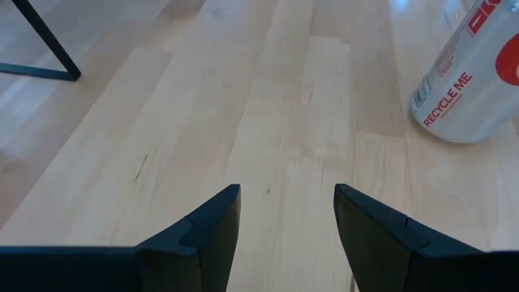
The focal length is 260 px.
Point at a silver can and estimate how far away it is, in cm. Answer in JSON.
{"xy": [479, 77], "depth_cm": 16.4}
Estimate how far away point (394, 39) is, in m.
0.294
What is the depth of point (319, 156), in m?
0.210
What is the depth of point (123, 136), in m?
0.221
